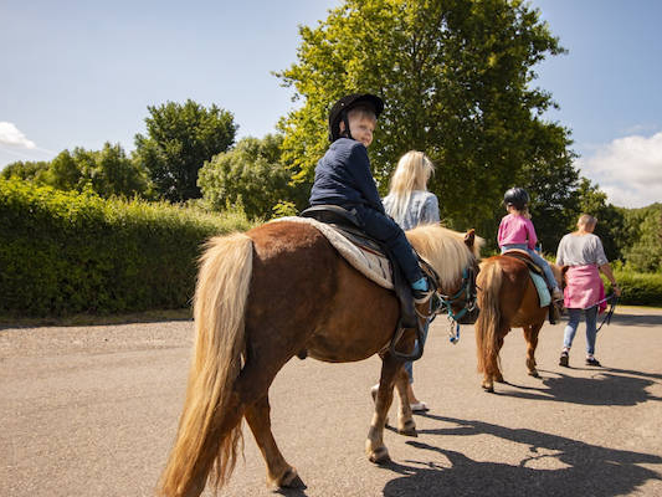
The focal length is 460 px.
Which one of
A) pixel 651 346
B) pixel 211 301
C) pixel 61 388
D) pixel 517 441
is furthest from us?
pixel 651 346

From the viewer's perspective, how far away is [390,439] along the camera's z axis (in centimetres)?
397

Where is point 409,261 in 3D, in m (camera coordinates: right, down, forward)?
(0.53, 0.09, 3.14)

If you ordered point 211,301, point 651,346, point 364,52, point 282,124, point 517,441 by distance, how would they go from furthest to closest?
point 282,124 > point 364,52 > point 651,346 > point 517,441 > point 211,301

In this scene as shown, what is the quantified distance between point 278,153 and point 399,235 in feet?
133

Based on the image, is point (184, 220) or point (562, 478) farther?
point (184, 220)

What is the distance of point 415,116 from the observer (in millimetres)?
16176

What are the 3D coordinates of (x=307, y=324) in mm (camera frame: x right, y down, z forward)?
(-128, 418, 2536)

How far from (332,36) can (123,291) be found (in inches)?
482

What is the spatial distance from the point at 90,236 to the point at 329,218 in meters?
9.47

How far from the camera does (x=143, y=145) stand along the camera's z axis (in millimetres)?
44406

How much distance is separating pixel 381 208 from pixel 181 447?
6.21ft

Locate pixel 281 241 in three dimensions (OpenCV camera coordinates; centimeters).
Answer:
(-27, -4, 257)

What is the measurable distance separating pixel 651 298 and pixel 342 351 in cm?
3667

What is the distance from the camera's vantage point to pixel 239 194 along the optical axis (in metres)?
36.4

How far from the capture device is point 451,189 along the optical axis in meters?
18.3

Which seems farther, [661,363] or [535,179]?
[535,179]

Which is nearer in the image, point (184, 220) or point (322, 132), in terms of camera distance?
point (184, 220)

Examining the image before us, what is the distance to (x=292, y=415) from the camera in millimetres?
4380

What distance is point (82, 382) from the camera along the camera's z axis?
538 centimetres

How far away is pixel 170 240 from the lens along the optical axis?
12.3 meters

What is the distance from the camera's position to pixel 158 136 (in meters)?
44.7

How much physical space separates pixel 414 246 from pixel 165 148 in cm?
4479
